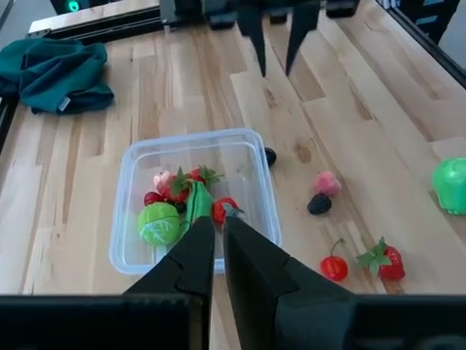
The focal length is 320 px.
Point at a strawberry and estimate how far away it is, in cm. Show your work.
Location: (381, 259)
Edges: (373, 274), (397, 250)
Apparent size = √((397 - 373)² + (274 - 250)²) = 34 px
Real size ≈ 3.3 cm
Distance = focal length × real size / apparent size = 320 × 3.3 / 34 = 31.1 cm
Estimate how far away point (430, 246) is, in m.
0.323
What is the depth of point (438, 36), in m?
0.811
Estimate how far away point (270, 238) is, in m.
0.325
